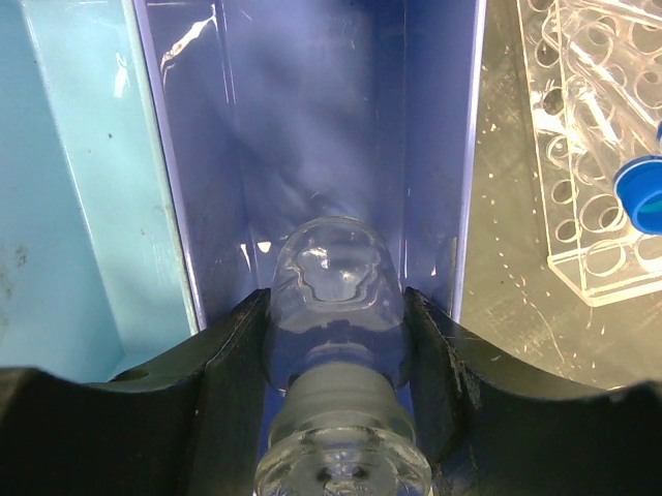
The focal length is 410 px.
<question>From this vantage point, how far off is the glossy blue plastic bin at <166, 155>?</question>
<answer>It's roughly 3.9 inches from the lens.</answer>
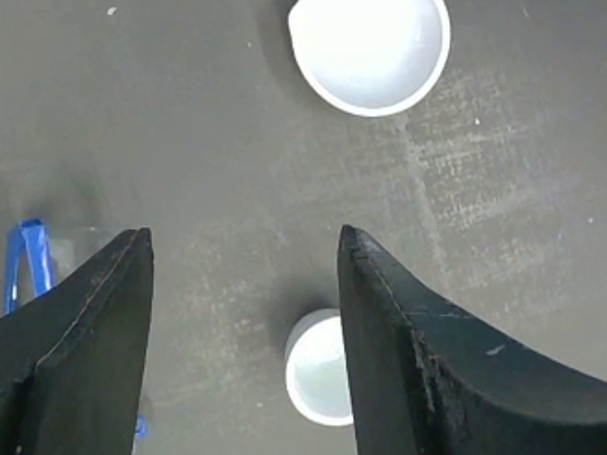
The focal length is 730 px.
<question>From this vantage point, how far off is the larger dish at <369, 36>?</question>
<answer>It's roughly 11.8 inches from the lens.</answer>
